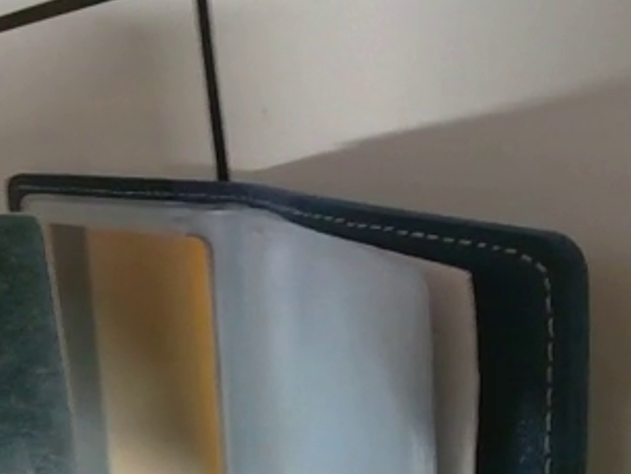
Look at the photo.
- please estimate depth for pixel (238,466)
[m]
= 0.155
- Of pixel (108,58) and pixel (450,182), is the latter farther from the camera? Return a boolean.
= false
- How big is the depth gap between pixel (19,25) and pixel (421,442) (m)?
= 0.082
